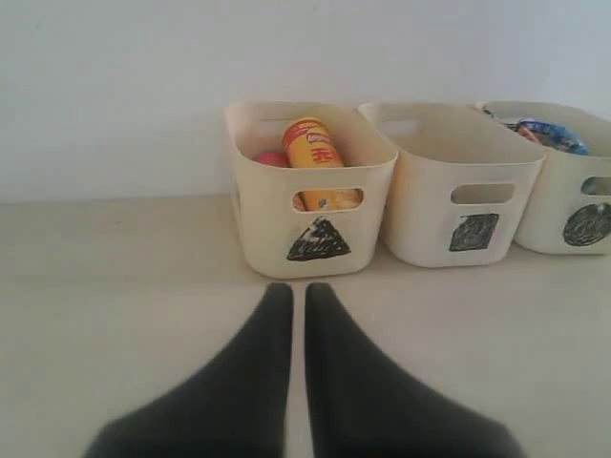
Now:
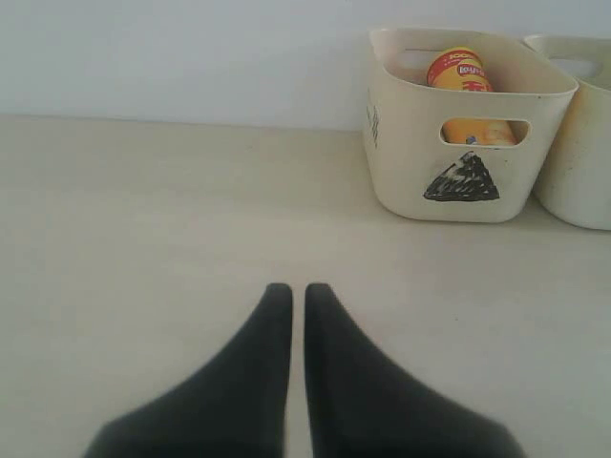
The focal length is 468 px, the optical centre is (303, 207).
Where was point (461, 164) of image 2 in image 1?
[314, 228]
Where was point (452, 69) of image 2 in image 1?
[302, 137]
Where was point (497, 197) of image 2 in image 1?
[349, 251]
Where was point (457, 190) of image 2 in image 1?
[315, 250]
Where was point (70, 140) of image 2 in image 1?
out of view
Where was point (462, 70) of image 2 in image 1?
[310, 138]
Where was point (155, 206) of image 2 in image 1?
[14, 302]
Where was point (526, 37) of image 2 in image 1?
[360, 106]
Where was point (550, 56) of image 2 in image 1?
[383, 119]
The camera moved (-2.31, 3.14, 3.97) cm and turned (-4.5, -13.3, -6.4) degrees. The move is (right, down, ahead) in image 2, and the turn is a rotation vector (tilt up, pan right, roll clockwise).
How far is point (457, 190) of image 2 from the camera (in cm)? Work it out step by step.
In image 1: (315, 250)
Lens distortion: small
Without the rotation = (315, 250) rotated by (4.5, 13.3, 6.4) degrees = (423, 221)
Parallax in x = 423 - 457 = -34 px
Pixels from centre = 423 - 303 = 120 px
Depth = (focal length × move right - pixels from centre × move ahead) / parallax = (468 × (-2.31) - 120 × 3.97) / (-34) = (-1081.08 - 476.4) / (-34) = -1557.48 / (-34) = 45.8 cm
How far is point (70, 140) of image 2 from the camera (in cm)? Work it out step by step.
In image 1: out of view, so can't triangulate
Estimated depth ≈ 64.4 cm
